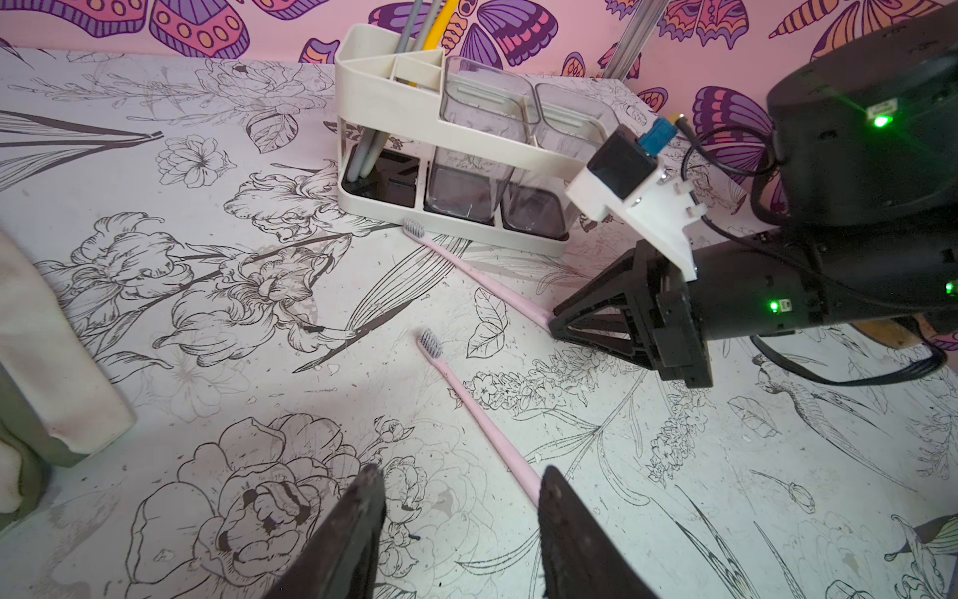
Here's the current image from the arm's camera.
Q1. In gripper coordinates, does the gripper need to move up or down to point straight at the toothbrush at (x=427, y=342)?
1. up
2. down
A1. 2.

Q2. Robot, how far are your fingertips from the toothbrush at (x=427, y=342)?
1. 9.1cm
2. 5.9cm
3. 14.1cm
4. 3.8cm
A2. 3.

